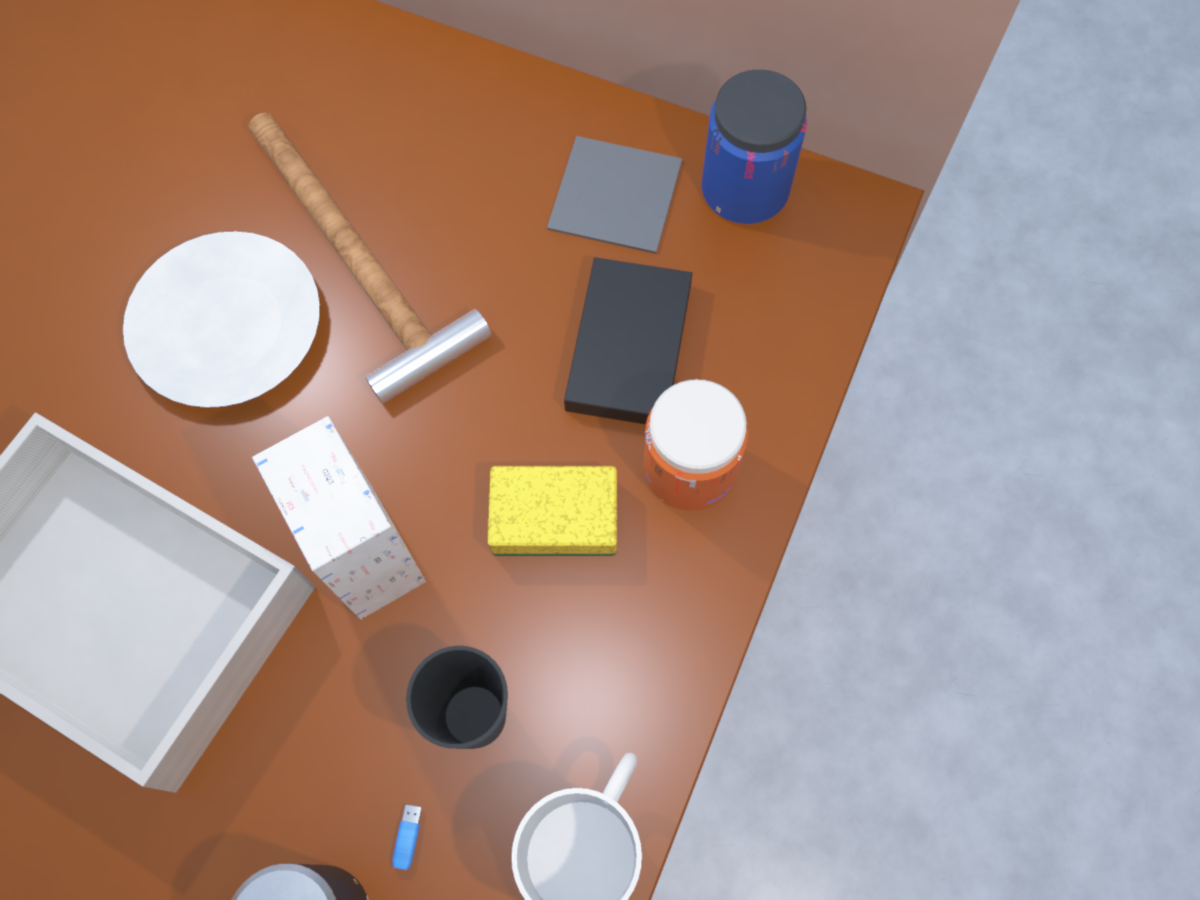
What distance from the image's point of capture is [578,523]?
0.896 meters

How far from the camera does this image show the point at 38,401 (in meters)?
0.976

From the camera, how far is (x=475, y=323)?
38.08 inches

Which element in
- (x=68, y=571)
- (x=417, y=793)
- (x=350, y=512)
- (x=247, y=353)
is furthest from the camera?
(x=247, y=353)

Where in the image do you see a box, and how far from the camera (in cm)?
[338,519], 77.2 cm

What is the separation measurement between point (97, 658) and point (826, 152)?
824 mm

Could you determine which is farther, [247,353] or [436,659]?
[247,353]

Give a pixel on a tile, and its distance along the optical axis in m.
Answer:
[615,194], 1.036 m

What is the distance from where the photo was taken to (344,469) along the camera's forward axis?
784mm

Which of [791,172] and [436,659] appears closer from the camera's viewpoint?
[436,659]

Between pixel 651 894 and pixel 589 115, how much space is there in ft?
2.243

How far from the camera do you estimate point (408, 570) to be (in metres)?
0.868

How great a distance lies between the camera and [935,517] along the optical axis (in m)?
1.574

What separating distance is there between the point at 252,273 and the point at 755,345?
0.448 m

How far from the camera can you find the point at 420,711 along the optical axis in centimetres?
80.2

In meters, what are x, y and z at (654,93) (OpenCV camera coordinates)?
(0.057, -0.372, 1.190)

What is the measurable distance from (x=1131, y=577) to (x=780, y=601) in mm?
476

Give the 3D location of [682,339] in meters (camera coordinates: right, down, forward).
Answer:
(0.072, -0.096, 0.989)

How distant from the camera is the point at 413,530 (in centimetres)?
93.1
